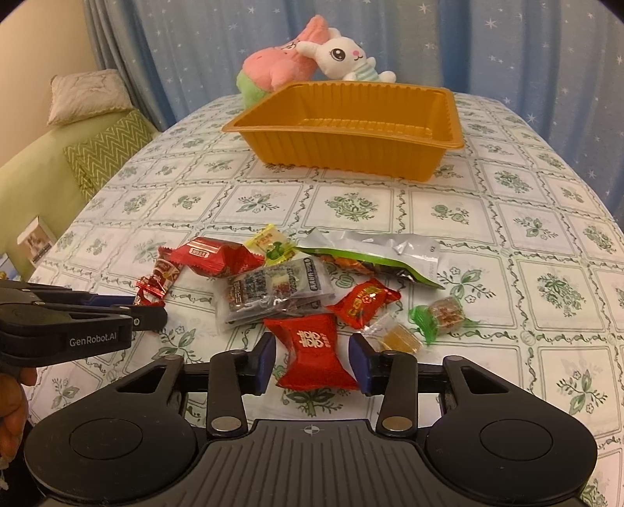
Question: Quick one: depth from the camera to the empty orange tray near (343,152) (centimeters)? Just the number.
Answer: 29.4

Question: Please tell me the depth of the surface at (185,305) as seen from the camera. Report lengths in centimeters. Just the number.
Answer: 22.2

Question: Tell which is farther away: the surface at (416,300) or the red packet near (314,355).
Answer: surface at (416,300)

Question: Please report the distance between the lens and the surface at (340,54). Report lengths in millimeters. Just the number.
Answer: 431

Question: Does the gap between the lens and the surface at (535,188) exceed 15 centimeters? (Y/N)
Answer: Y

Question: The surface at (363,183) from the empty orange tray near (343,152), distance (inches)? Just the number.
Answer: 1.6

